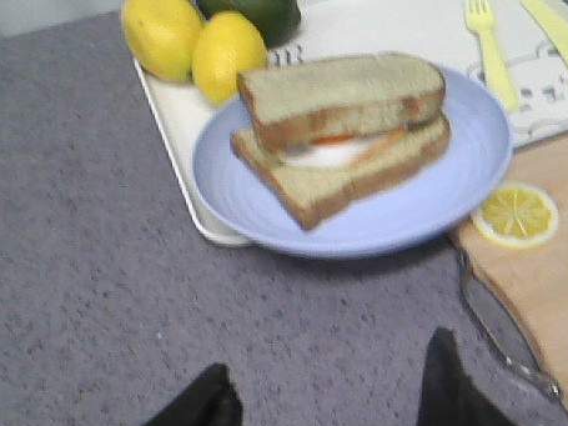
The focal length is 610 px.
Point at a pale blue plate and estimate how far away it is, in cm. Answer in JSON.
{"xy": [392, 219], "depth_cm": 40.8}
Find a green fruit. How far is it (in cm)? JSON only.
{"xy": [272, 25], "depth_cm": 52.3}
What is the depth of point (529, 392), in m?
0.36
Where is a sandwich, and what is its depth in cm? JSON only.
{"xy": [345, 128], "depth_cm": 40.5}
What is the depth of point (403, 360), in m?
0.37
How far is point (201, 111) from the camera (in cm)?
51.8
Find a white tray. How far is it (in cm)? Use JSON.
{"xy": [422, 28], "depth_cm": 56.8}
